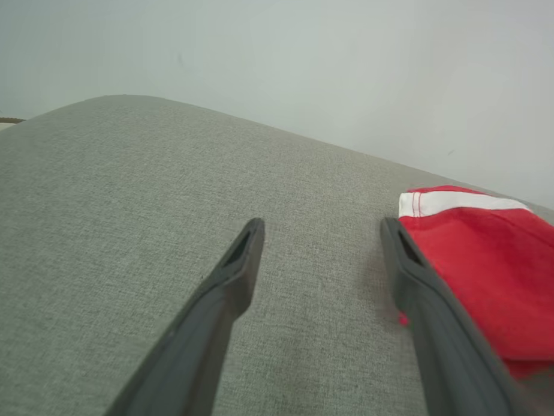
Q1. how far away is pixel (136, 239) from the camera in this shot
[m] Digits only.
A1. 0.208

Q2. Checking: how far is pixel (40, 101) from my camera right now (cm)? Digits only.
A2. 65.3

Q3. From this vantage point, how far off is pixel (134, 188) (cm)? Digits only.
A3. 24.7

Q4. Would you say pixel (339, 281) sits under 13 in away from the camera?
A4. yes

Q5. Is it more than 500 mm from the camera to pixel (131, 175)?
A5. no

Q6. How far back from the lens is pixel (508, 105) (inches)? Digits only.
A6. 19.0

